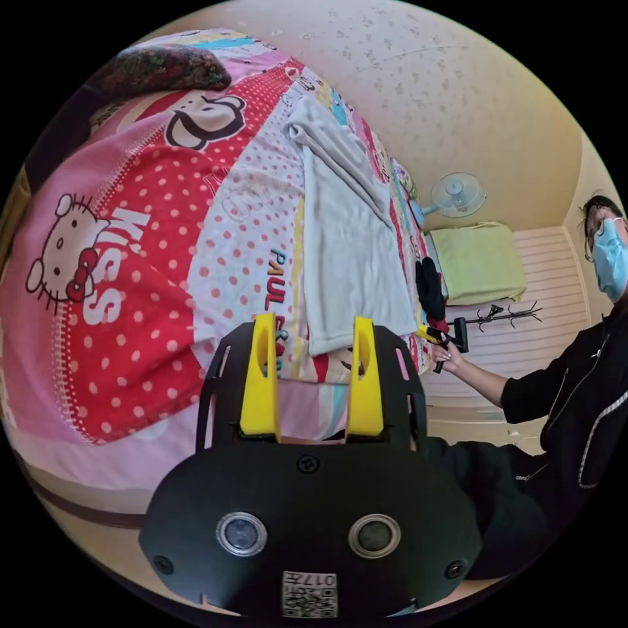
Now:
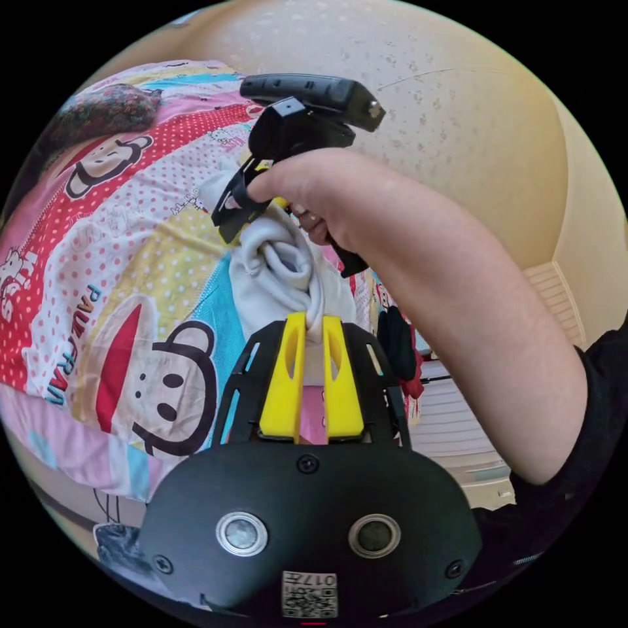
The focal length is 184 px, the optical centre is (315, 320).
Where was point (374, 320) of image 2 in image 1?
[414, 270]
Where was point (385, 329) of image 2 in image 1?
[422, 277]
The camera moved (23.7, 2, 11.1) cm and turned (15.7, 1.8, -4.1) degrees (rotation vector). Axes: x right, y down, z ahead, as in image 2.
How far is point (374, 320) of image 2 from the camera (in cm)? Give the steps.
Match in image 1: (414, 270)
Lens distortion: too large to triangulate
Estimated depth: about 83.0 cm
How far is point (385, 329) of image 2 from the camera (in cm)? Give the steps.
Match in image 1: (422, 277)
Lens distortion: too large to triangulate
Estimated depth: about 82.7 cm
